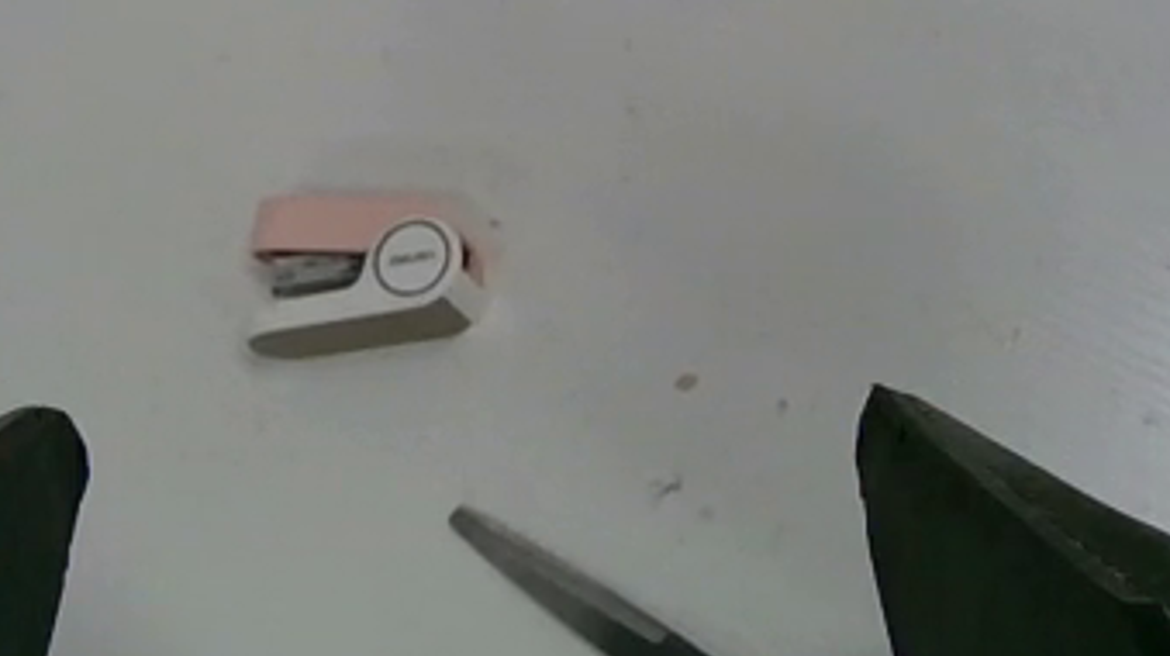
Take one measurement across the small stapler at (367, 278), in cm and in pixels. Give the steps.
True size ≈ 4.0 cm
Edge pixels: (367, 195), (367, 346)
Size in pixels = 346 - 195 = 151 px
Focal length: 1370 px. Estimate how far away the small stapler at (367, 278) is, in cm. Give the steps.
Depth = focal length · true size / size in pixels = 1370 · 4.0 / 151 = 36.3 cm
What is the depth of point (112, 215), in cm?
41.5
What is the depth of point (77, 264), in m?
0.41
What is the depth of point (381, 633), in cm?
34.5
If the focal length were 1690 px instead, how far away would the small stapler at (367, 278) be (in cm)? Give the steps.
Depth = focal length · true size / size in pixels = 1690 · 4.0 / 151 = 44.8 cm
